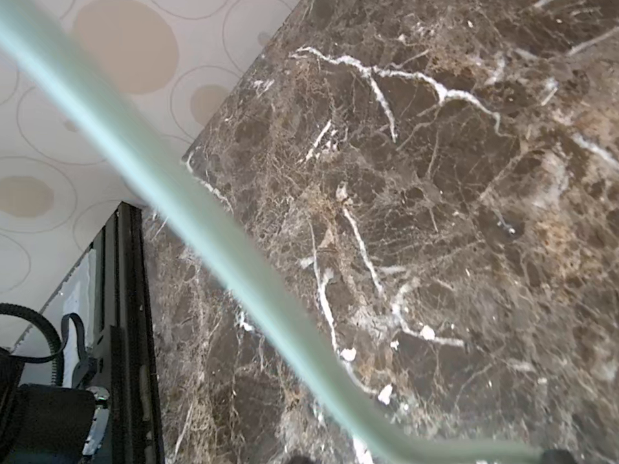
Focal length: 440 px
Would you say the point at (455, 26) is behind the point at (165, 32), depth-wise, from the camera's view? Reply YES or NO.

NO

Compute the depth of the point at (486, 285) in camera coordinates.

214 mm

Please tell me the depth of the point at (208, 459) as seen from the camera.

338 mm

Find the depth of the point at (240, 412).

330 mm

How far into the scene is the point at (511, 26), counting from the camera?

266 mm

